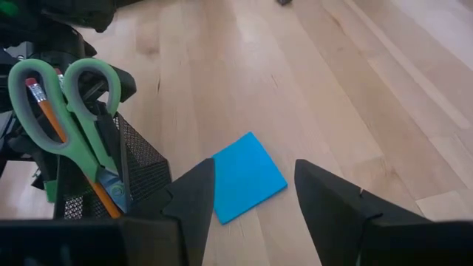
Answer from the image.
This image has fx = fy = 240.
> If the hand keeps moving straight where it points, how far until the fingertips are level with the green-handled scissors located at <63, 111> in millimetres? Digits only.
83
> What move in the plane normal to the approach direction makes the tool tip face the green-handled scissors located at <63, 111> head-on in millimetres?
left: 147 / up: 7
